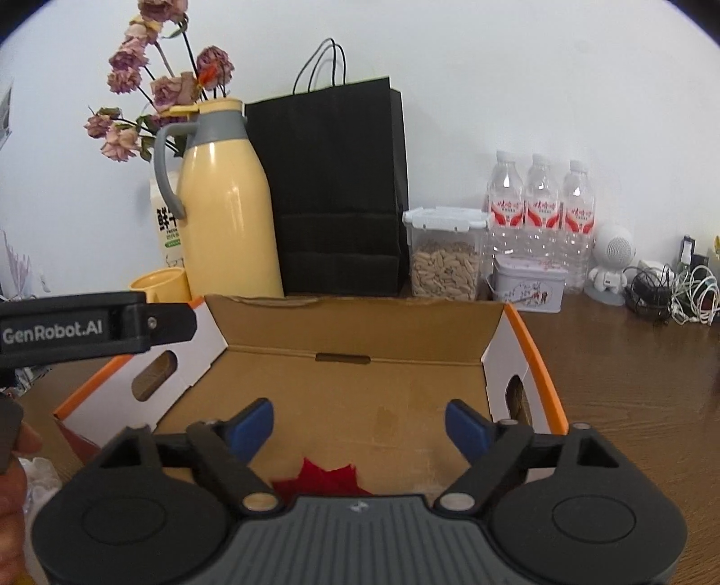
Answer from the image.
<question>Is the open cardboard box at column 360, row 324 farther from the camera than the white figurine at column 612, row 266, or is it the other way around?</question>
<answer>The white figurine</answer>
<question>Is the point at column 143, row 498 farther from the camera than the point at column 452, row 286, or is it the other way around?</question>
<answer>The point at column 452, row 286</answer>
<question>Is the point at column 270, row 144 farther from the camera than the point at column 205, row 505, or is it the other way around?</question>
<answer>The point at column 270, row 144</answer>
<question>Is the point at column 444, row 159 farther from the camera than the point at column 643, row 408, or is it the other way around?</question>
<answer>The point at column 444, row 159</answer>
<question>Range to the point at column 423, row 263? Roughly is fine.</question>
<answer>About 0.46 meters</answer>
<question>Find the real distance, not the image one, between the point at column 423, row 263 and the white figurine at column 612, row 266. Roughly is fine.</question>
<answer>About 0.33 meters</answer>
